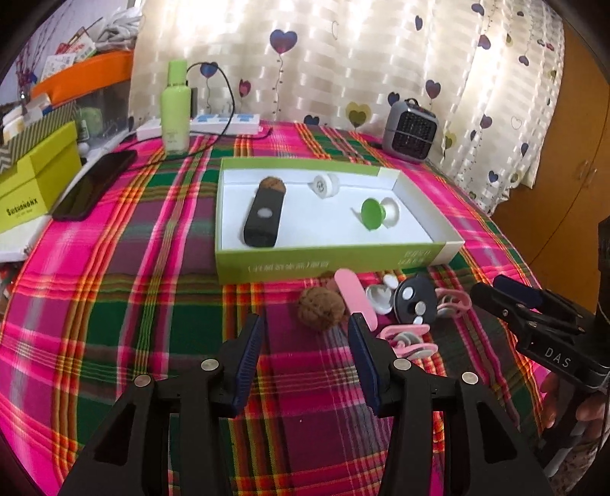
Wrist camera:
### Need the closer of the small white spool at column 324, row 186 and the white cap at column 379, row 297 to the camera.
The white cap

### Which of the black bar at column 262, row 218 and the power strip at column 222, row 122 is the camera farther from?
The power strip

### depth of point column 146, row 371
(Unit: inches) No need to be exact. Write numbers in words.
Four inches

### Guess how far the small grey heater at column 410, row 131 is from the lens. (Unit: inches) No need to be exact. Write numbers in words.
Sixteen inches

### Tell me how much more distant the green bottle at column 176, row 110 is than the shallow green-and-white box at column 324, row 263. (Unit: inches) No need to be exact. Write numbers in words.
Three inches

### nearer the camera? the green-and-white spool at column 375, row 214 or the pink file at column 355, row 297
The pink file

